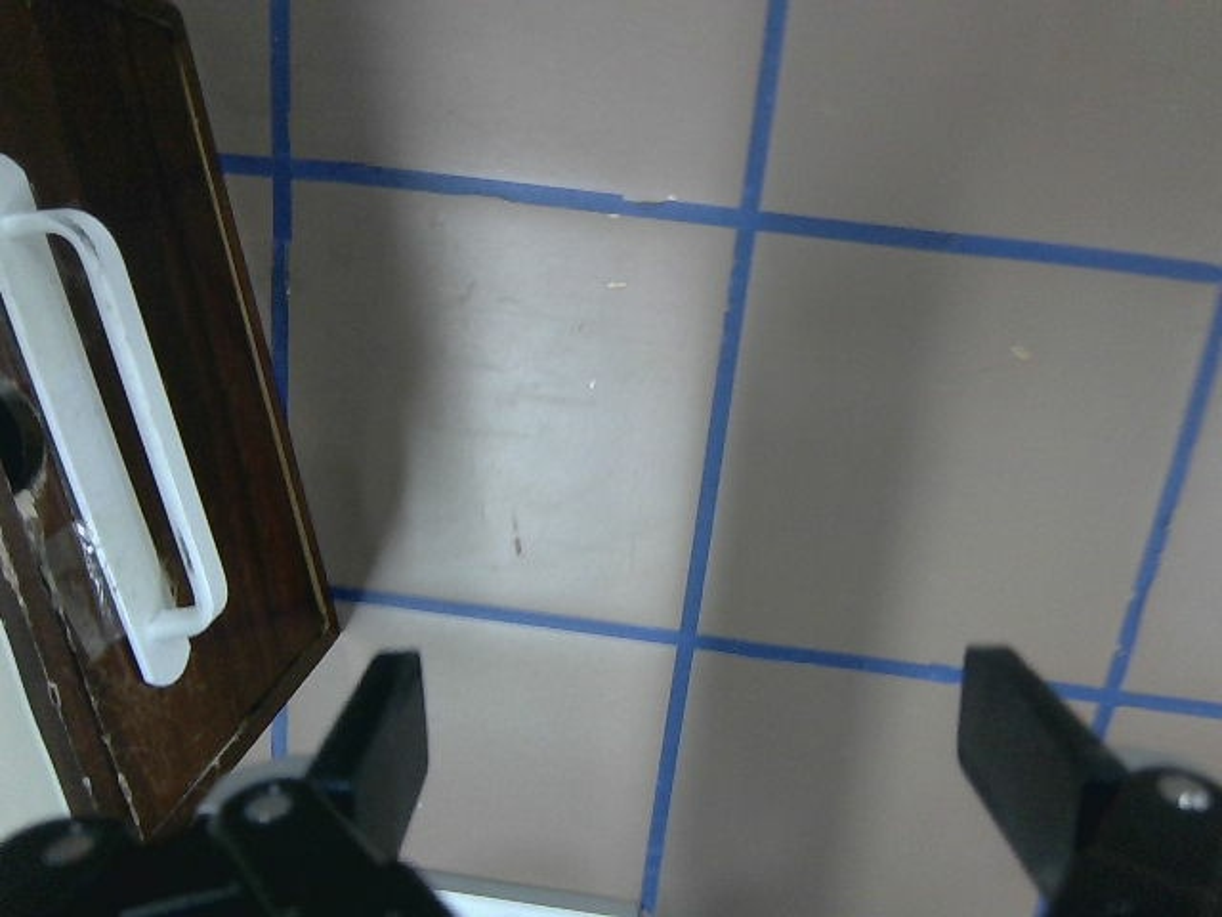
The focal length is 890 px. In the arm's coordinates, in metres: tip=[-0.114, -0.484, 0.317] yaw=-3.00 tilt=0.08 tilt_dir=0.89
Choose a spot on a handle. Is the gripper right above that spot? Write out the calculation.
Handle: at (159, 629)
Where the gripper would land: (697, 373)
Gap right in the image ~ -0.206 m
Gap up in the image ~ -0.072 m
Image right, in the arm's axes = (cos(yaw), sin(yaw)) = (cos(-3.00), sin(-3.00)) = (-0.990, -0.141)
Image up, in the arm's axes = (-sin(yaw), cos(yaw)) = (0.141, -0.990)
Move = gap right * image right + gap up * image up = -0.206 * (-0.990, -0.141) + (-0.072) * (0.141, -0.990) = (0.194, 0.100) m
New position = tip + move = (-0.114, -0.484) + (0.194, 0.100) = (0.080, -0.384) m
Distance to move = sqrt(0.194**2 + 0.100**2) = 0.218 m
Lined up (within 0.02 m)? 0.218 >= 0.02, so no
